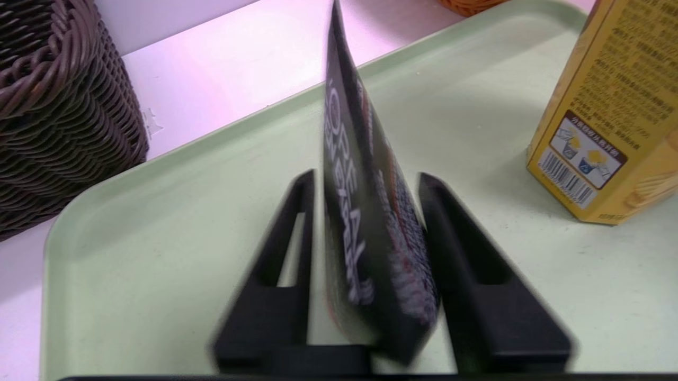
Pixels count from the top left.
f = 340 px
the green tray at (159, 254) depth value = 200 millimeters
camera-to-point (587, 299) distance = 153 millimeters
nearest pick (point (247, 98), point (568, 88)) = Point (568, 88)
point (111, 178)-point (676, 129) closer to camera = Point (676, 129)
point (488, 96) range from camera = 225 millimeters
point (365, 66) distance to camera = 245 millimeters
